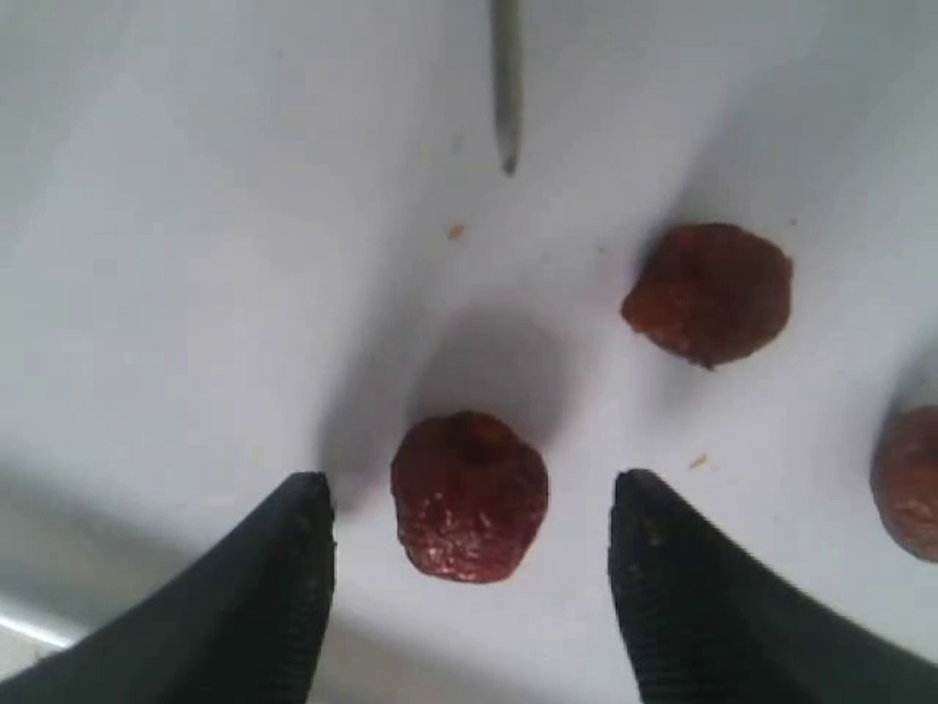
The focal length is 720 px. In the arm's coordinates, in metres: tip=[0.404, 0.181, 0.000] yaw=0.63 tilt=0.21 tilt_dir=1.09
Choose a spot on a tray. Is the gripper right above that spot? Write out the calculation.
Tray: pixel (220, 220)
Spot straight below the gripper: (476, 526)
Error right in the image ≈ -0.040 m
Error up in the image ≈ 0.049 m
Image right, in the arm's axes = (cos(yaw), sin(yaw)) = (cos(0.63), sin(0.63)) = (0.808, 0.589)
Image up, in the arm's axes = (-sin(yaw), cos(yaw)) = (-0.589, 0.808)
Move = error right · image right + error up · image up = -0.040 · (0.808, 0.589) + 0.049 · (-0.589, 0.808) = (-0.061, 0.016) m
Goal = tip + move = (0.404, 0.181) + (-0.061, 0.016) = (0.343, 0.197) m
Length of the move = √((-0.061)² + 0.016²) = 0.063 m
Lined up (within 0.02 m)? 0.063 ≥ 0.02, so no
